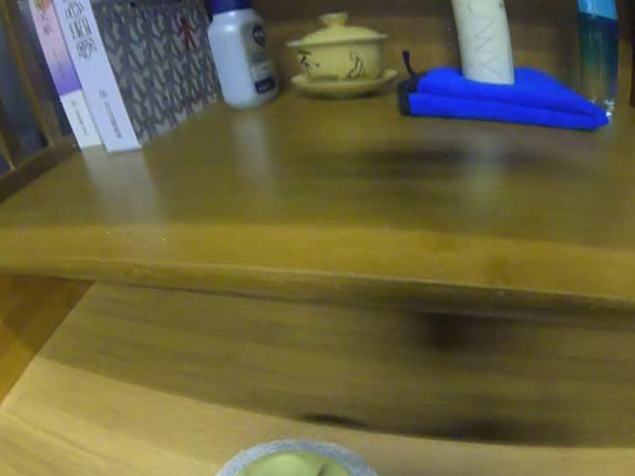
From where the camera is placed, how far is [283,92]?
1.201ft

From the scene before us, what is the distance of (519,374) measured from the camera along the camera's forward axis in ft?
0.70

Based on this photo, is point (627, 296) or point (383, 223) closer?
point (627, 296)

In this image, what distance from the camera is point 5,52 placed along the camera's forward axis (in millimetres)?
240

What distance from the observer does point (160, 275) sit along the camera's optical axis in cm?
14.9

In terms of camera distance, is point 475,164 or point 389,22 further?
point 389,22

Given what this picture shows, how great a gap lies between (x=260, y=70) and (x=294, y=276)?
9.87 inches

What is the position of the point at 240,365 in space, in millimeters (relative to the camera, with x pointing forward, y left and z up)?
(242, 46, -88)

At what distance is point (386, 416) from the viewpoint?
19.9 centimetres

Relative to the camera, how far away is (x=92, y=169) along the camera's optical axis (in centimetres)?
26.7

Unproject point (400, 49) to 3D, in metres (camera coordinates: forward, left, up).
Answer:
(0.382, -0.086, 0.221)

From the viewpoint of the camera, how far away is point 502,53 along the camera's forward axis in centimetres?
28.9

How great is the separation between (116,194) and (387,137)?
0.15 m

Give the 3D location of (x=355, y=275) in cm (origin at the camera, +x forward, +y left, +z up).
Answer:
(12.8, -1.2, -1.3)

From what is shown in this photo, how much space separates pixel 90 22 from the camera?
22.0cm

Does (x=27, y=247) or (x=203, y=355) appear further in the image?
(x=203, y=355)

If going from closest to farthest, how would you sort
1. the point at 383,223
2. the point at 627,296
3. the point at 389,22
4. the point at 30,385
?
the point at 627,296, the point at 383,223, the point at 30,385, the point at 389,22

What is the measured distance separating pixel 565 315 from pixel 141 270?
0.491 feet

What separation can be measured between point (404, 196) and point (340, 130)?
3.93 inches

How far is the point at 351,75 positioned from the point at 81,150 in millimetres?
233

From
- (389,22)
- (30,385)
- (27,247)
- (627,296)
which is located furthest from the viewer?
(389,22)

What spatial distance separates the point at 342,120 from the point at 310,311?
148mm

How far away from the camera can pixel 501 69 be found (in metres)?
0.29
